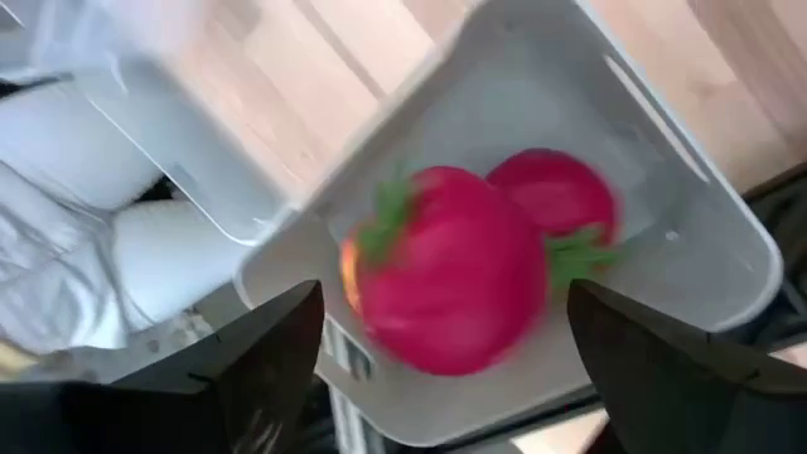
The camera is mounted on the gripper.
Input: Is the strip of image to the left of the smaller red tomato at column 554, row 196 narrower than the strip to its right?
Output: No
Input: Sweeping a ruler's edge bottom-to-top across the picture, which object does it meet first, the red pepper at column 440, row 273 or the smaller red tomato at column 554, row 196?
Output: The red pepper
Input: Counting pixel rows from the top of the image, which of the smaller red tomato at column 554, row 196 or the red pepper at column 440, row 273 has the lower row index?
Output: The smaller red tomato
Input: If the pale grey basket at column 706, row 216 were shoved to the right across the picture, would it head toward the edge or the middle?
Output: The edge
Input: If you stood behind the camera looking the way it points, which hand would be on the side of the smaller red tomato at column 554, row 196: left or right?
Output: Right
